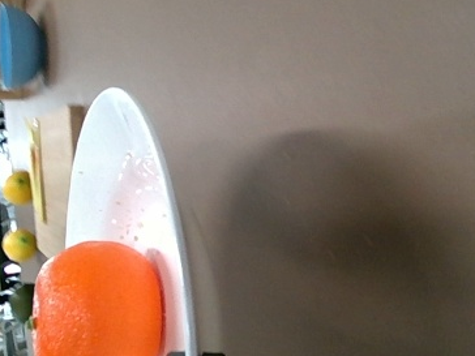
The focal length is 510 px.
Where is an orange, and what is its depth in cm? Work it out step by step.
Location: (97, 316)
Edges: (33, 318), (163, 318)
Size in pixels = 163 - 33 = 130 px
Physical size ~ 5.6 cm
Distance from the camera = focal length * physical size / size in pixels = 510 * 5.6 / 130 = 22.0 cm
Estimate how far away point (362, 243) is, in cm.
23.3
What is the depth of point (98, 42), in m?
0.559
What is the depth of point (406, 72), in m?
0.203
